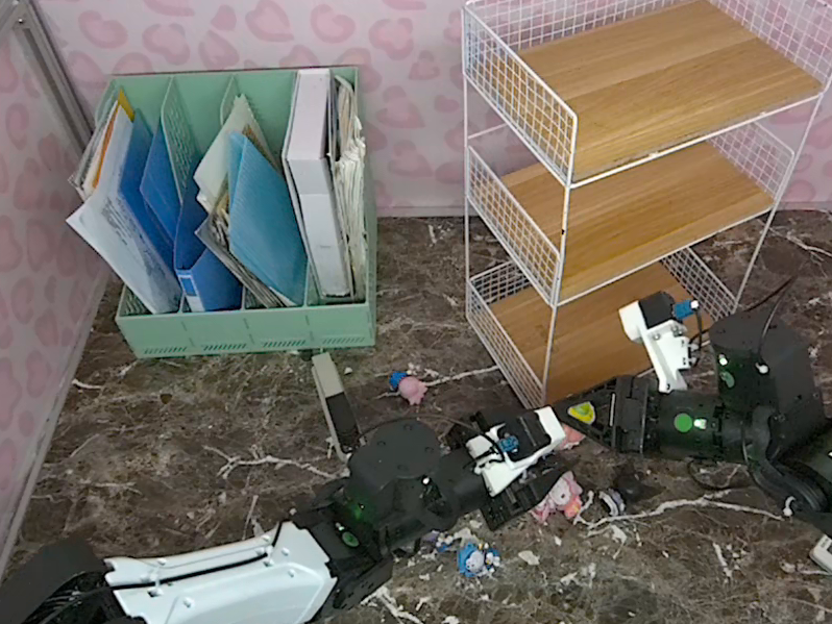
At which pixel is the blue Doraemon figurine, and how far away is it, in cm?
(473, 560), 86.0 cm
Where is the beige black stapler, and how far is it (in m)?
(333, 395), 0.976 m
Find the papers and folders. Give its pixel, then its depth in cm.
(254, 225), 95.7 cm
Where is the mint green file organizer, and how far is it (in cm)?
(267, 327), 103.1 cm
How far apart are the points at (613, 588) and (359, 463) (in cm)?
40.8
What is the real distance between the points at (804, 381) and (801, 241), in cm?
68.9
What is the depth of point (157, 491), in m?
0.95
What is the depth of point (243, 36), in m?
1.04
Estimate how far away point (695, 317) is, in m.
0.69
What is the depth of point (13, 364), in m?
1.00
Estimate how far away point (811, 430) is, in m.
0.60
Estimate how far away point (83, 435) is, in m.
0.99
